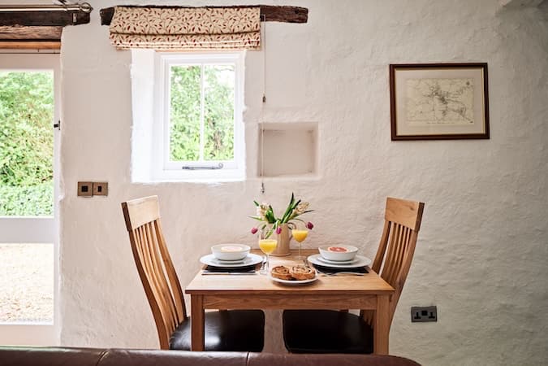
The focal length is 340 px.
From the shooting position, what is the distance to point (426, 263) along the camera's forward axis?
1934 mm

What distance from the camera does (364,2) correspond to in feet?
6.47

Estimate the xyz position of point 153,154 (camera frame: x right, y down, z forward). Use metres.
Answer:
(-0.77, -0.18, 2.16)

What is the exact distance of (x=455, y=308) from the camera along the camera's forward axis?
6.31 feet

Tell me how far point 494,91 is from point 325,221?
1.23 meters

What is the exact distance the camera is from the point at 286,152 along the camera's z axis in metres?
2.16

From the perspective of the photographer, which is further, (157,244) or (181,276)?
(181,276)

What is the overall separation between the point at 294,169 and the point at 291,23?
854 mm

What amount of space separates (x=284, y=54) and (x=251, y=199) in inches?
33.9

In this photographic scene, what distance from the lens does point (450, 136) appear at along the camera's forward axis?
1938mm

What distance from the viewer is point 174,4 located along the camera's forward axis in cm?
200

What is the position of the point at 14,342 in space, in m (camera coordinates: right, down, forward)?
(-1.64, 1.01, 2.15)

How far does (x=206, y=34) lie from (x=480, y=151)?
169 centimetres

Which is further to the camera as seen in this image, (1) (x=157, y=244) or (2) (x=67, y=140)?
(2) (x=67, y=140)

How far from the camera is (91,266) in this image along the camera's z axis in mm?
1952

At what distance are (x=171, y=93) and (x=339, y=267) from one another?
153cm

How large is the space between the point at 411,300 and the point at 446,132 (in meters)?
0.97

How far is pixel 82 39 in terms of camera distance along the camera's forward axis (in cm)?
198

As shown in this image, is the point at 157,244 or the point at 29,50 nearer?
the point at 157,244

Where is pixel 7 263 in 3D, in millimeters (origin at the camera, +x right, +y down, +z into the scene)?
(-1702, 516, 2178)

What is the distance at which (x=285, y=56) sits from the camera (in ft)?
6.45
